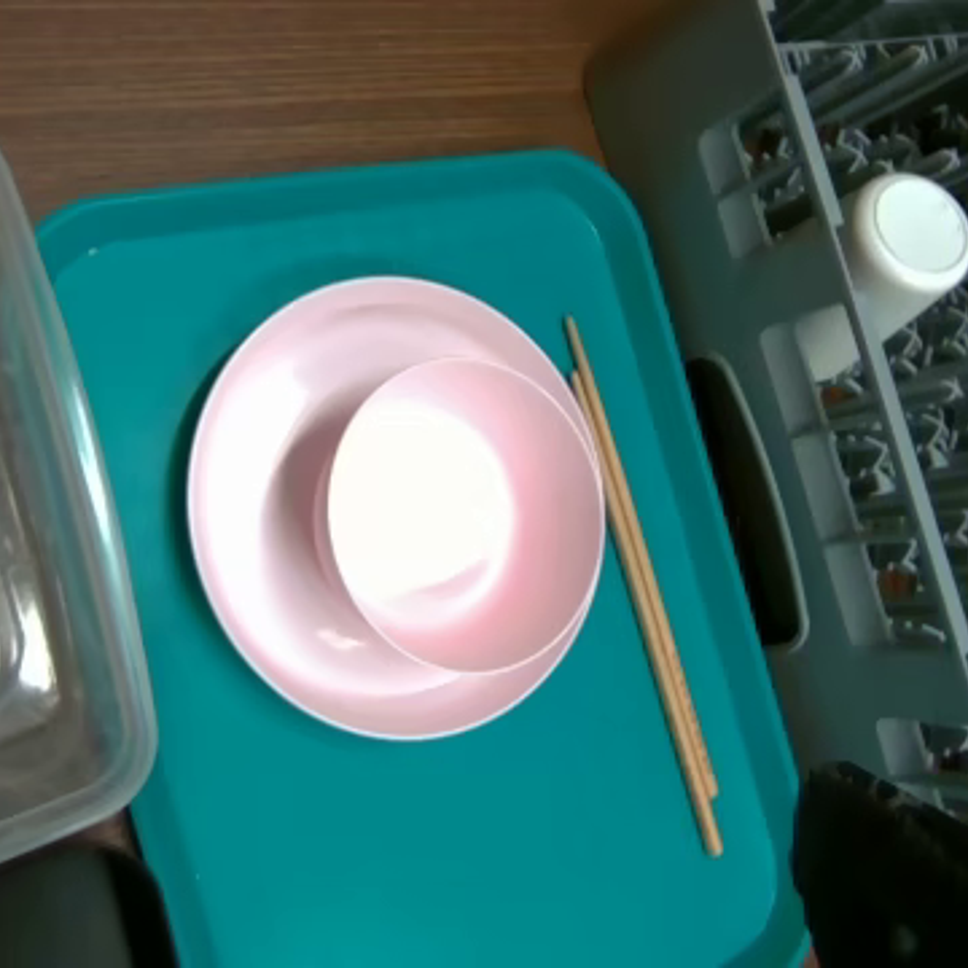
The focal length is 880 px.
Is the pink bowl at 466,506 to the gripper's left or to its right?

right

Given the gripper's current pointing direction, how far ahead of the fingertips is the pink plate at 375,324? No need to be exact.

~29 centimetres

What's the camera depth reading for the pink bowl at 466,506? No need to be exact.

~38 centimetres

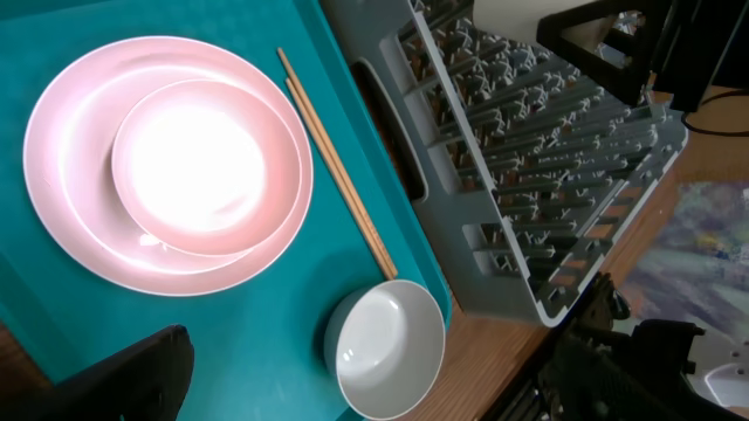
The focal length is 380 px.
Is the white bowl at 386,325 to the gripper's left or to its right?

right

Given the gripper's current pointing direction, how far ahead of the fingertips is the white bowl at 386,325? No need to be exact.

~22 centimetres

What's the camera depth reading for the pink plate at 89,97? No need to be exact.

~25 centimetres

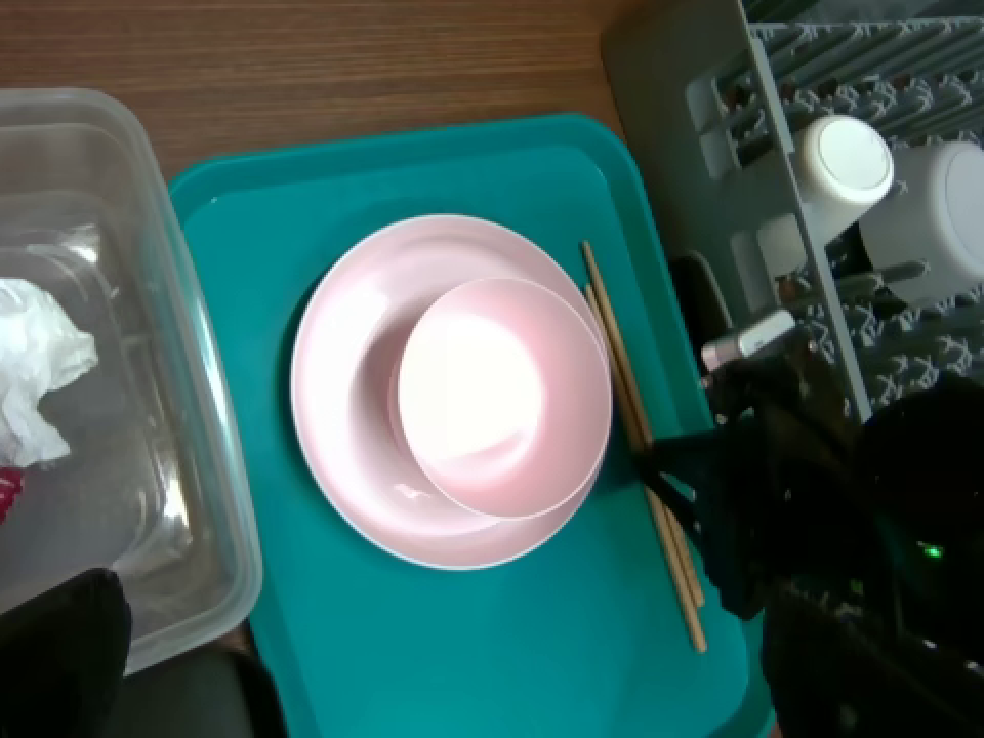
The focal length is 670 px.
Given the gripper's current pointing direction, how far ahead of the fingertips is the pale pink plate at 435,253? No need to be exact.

~28 centimetres

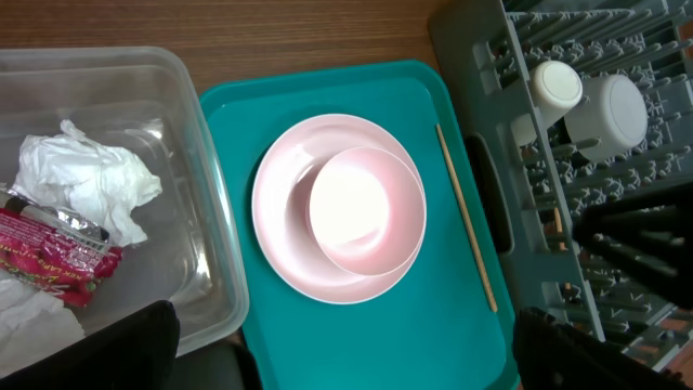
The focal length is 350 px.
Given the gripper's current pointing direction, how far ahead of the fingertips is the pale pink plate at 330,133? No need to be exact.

~28 centimetres

